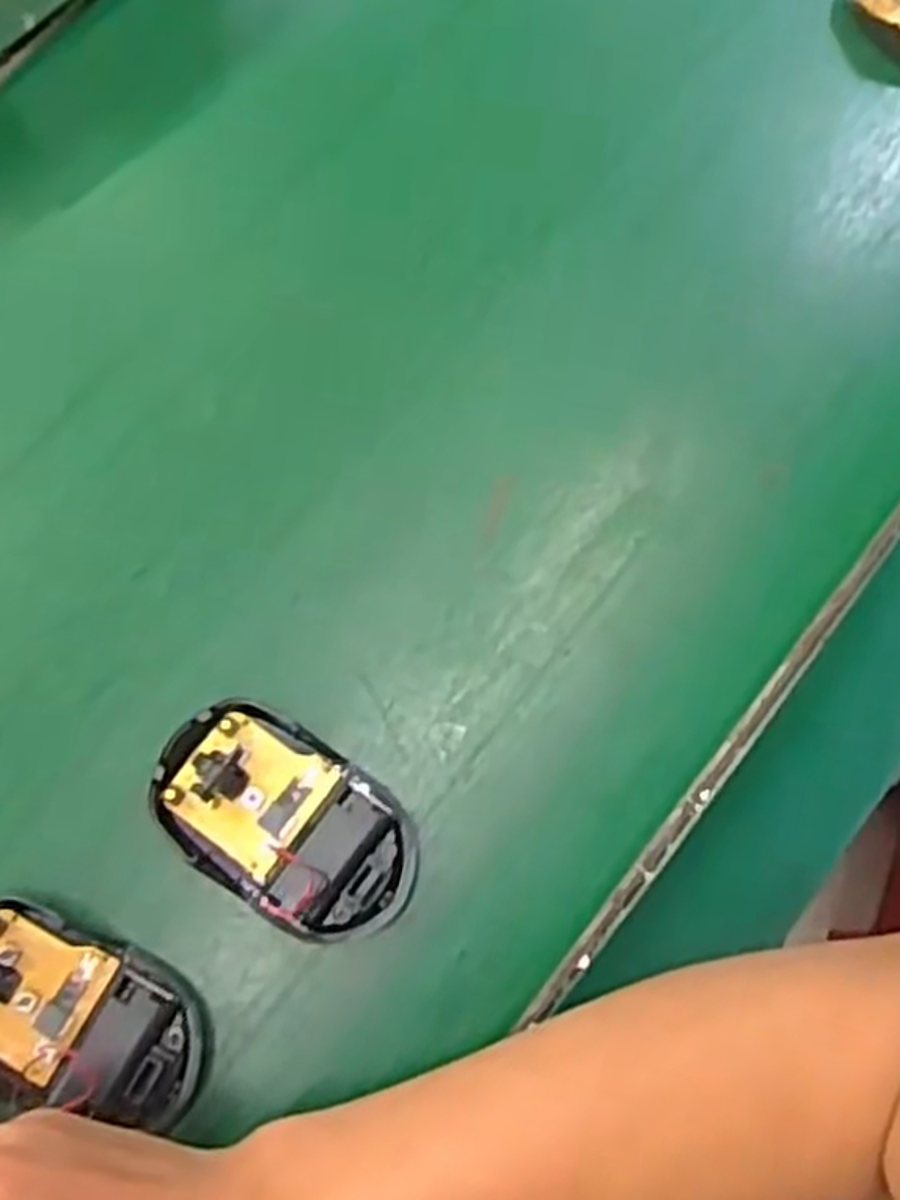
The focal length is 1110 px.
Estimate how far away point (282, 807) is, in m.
0.383
